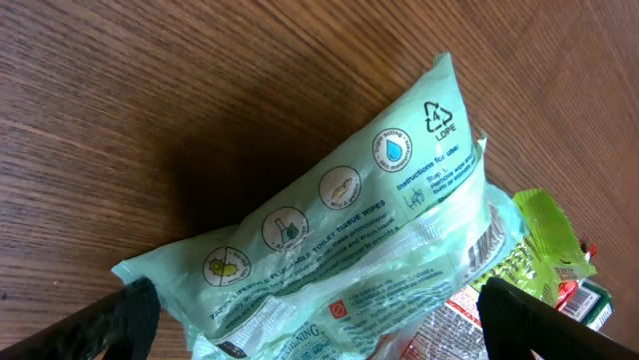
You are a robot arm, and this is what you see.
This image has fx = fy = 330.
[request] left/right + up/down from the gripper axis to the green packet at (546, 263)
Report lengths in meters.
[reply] 0.138 m to the right and 0.058 m down
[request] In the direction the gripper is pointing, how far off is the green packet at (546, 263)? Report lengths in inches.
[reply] 3.2 in
